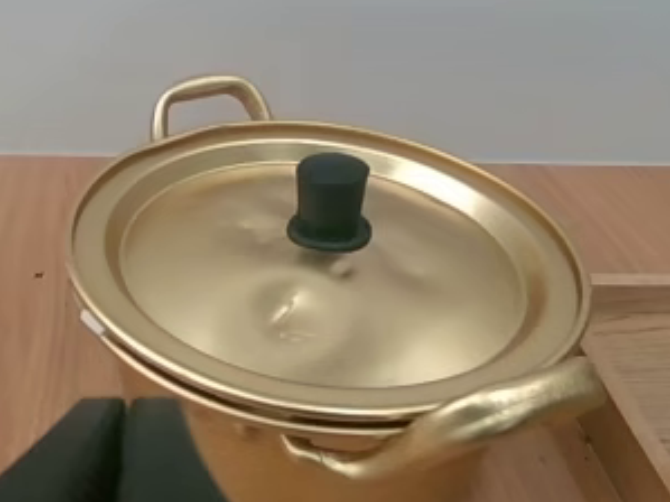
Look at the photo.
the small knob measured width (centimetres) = 2.1
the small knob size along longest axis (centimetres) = 3.2
